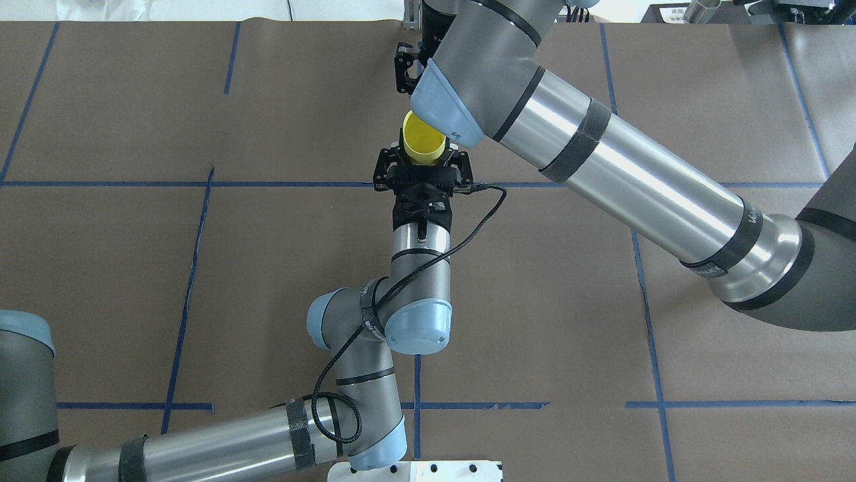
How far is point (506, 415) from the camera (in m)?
0.76
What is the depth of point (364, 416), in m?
0.56
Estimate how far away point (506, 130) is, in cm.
40.6
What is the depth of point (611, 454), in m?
0.73
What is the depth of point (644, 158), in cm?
39.7
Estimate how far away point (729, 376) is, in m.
0.78
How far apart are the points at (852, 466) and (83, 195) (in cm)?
140.2
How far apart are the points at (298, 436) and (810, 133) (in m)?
1.09
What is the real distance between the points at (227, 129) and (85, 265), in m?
0.35
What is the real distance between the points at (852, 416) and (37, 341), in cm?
114.7
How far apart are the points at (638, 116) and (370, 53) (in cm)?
57.8
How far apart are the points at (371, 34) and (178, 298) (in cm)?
66.9
